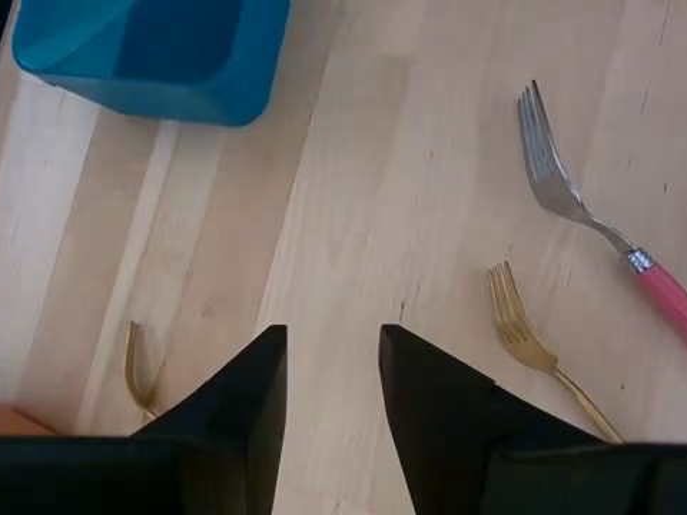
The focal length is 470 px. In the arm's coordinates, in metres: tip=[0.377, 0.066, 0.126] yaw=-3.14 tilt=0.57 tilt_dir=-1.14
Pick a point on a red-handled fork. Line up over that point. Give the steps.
Red-handled fork: pixel (683, 312)
Going straight down, the gripper lands at: (377, 340)
Error right in the image ~ 0.129 m
Error up in the image ~ 0.012 m
Image right, in the arm's axes = (cos(yaw), sin(yaw)) = (cos(-3.14), sin(-3.14)) = (-1.000, -0.002)
Image up, in the arm's axes = (-sin(yaw), cos(yaw)) = (0.002, -1.000)
Move = error right * image right + error up * image up = 0.129 * (-1.000, -0.002) + 0.012 * (0.002, -1.000) = (-0.129, -0.012) m
Target = tip + move = (0.377, 0.066) + (-0.129, -0.012) = (0.248, 0.054) m
Length of the move = sqrt((-0.129)**2 + (-0.012)**2) = 0.130 m
Already lined up (within 0.02 m)? 0.130 >= 0.02, so no
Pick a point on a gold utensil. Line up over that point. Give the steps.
Gold utensil: pixel (130, 371)
Going straight down, the gripper lands at: (377, 340)
Error right in the image ~ -0.142 m
Error up in the image ~ -0.018 m
Image right, in the arm's axes = (cos(yaw), sin(yaw)) = (cos(-3.14), sin(-3.14)) = (-1.000, -0.002)
Image up, in the arm's axes = (-sin(yaw), cos(yaw)) = (0.002, -1.000)
Move = error right * image right + error up * image up = -0.142 * (-1.000, -0.002) + (-0.018) * (0.002, -1.000) = (0.142, 0.018) m
Target = tip + move = (0.377, 0.066) + (0.142, 0.018) = (0.519, 0.084) m
Length of the move = sqrt(0.142**2 + 0.018**2) = 0.143 m
Already lined up (within 0.02 m)? 0.143 >= 0.02, so no
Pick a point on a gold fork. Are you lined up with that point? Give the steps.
Gold fork: pixel (538, 355)
Going straight down, the gripper lands at: (377, 340)
Error right in the image ~ 0.073 m
Error up in the image ~ -0.007 m
Image right, in the arm's axes = (cos(yaw), sin(yaw)) = (cos(-3.14), sin(-3.14)) = (-1.000, -0.002)
Image up, in the arm's axes = (-sin(yaw), cos(yaw)) = (0.002, -1.000)
Move = error right * image right + error up * image up = 0.073 * (-1.000, -0.002) + (-0.007) * (0.002, -1.000) = (-0.073, 0.007) m
Target = tip + move = (0.377, 0.066) + (-0.073, 0.007) = (0.304, 0.073) m
Length of the move = sqrt((-0.073)**2 + 0.007**2) = 0.073 m
Lined up (within 0.02 m)? 0.073 >= 0.02, so no
